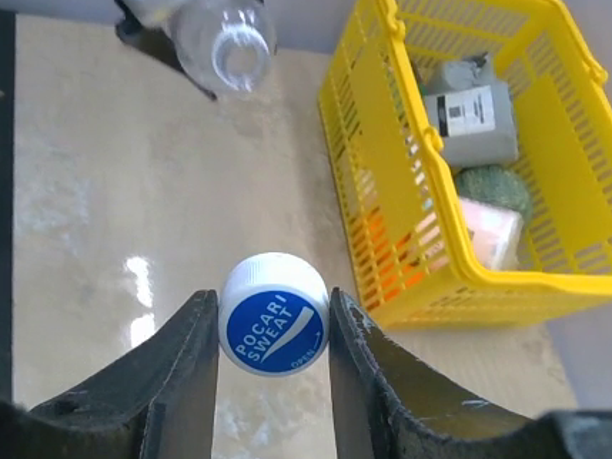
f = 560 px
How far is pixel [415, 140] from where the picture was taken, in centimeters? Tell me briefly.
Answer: Pixel [415, 140] sits 56 cm from the camera.
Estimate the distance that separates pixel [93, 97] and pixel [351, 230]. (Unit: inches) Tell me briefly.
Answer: The segment joining pixel [93, 97] and pixel [351, 230] has a length of 15 in.
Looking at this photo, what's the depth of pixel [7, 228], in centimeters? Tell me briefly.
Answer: From the lens, pixel [7, 228] is about 58 cm away.
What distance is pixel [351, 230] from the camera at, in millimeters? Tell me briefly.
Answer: The range from the camera to pixel [351, 230] is 733 mm.
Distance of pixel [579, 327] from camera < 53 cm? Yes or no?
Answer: no
